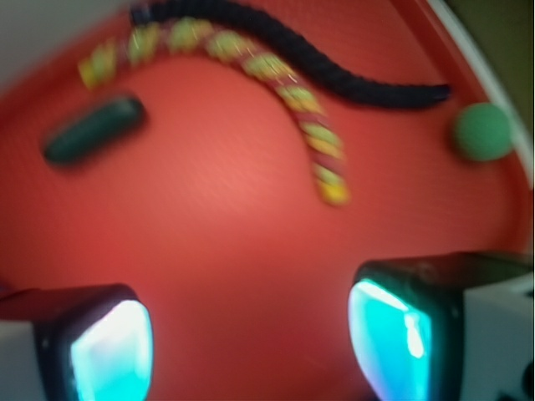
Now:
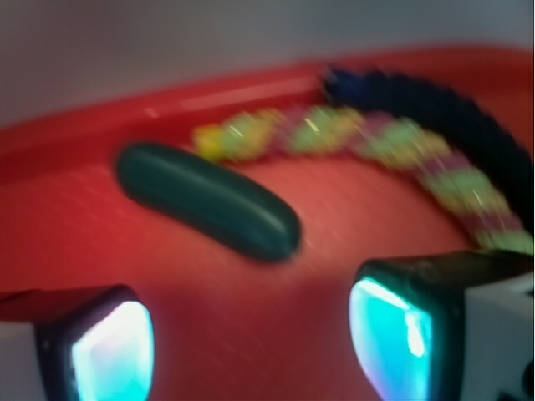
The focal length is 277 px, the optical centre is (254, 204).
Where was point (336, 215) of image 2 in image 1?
[172, 87]
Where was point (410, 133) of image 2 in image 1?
[188, 27]
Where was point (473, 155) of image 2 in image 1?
[232, 25]
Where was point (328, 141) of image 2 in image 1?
[147, 49]
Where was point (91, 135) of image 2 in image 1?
[27, 99]
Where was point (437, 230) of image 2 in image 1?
[230, 75]
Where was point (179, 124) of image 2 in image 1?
[69, 73]
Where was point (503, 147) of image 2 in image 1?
[244, 13]
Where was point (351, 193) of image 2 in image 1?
[176, 73]
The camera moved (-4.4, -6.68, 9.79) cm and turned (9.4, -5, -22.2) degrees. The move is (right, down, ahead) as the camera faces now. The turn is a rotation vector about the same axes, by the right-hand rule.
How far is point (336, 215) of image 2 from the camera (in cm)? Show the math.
Same point in image 1: (172, 87)
Lens distortion: small
With the camera's turn undone = (172, 87) rotated by (-9.4, 5, 22.2) degrees = (239, 122)
Parallax in x = 239 - 336 = -97 px
Pixels from centre = 239 - 254 = -15 px
Depth = (focal length * move right - pixels from centre * move ahead) / parallax = (277 * (-4.4) - (-15) * 9.79) / (-97) = (-1218.8 - (-146.85)) / (-97) = -1071.95 / (-97) = 11.1 cm
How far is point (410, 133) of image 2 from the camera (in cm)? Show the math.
Same point in image 1: (188, 27)
Lens distortion: too large to triangulate
Estimated depth ~ 10.0 cm
